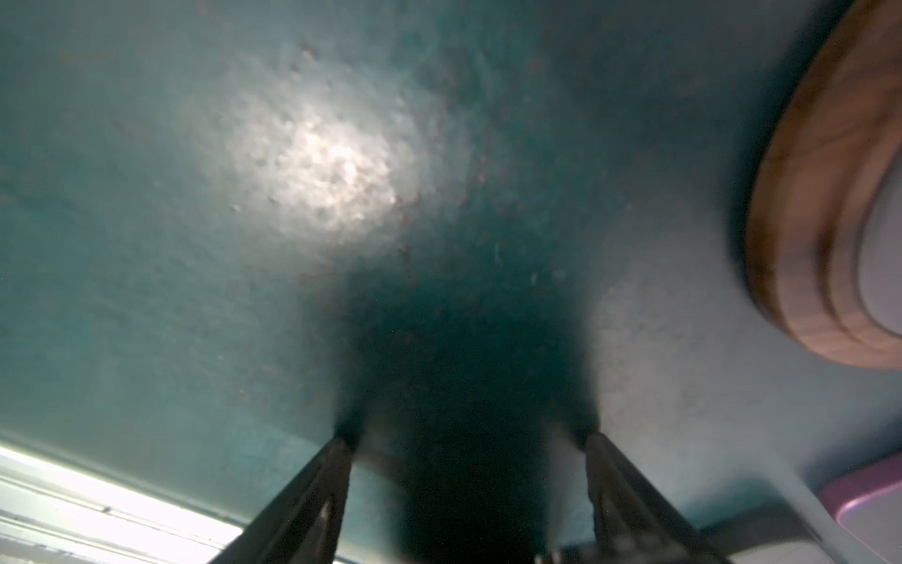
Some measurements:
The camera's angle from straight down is 32 deg.
